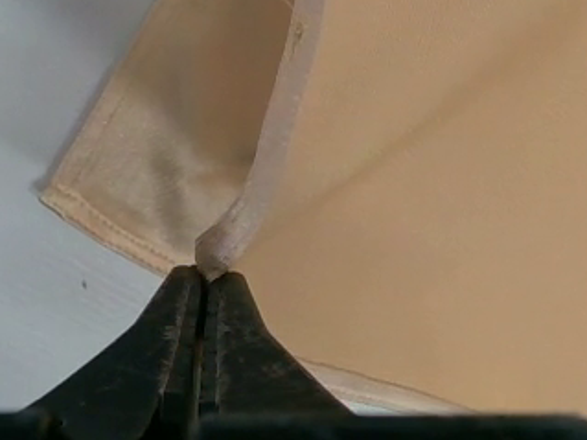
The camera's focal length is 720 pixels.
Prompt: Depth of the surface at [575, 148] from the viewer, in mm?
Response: I'd estimate 261mm.

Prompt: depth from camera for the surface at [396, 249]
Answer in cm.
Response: Estimated at 26.0cm.

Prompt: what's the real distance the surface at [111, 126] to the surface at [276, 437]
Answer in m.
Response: About 0.183m.

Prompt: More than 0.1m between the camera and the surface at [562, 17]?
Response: yes

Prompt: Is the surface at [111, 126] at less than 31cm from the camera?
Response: yes

